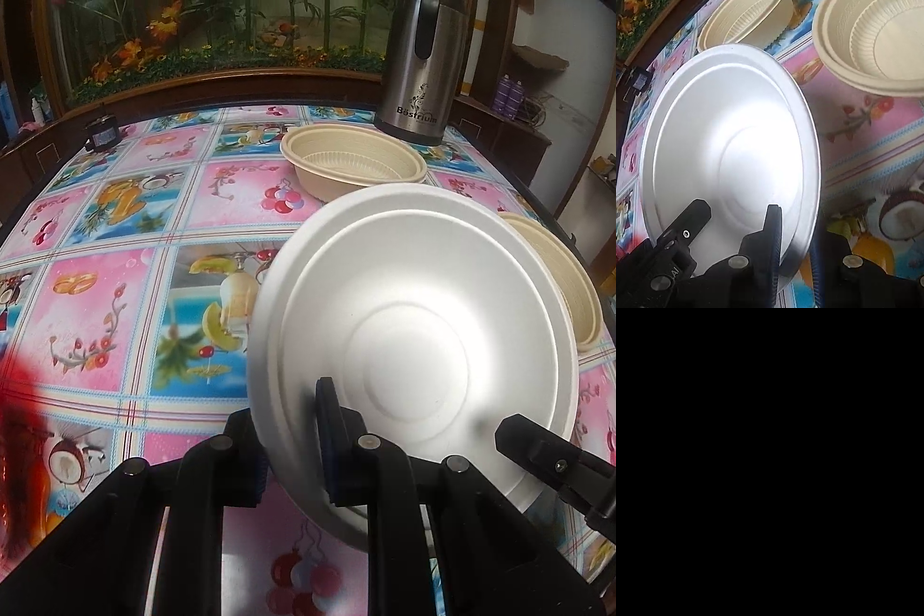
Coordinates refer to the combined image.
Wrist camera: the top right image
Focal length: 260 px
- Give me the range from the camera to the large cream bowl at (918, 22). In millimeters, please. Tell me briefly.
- The large cream bowl at (918, 22) is at a depth of 158mm.
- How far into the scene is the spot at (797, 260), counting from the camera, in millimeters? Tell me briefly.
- The distance from the camera to the spot at (797, 260) is 98mm.
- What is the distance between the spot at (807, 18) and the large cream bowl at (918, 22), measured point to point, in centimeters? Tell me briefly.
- Between the spot at (807, 18) and the large cream bowl at (918, 22), the distance is 12.9cm.
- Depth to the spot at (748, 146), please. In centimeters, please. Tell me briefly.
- The estimated depth of the spot at (748, 146) from the camera is 18.2cm.
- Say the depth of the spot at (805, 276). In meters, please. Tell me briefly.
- In this image, the depth of the spot at (805, 276) is roughly 0.156m.
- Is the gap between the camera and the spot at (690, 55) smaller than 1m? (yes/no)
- Yes
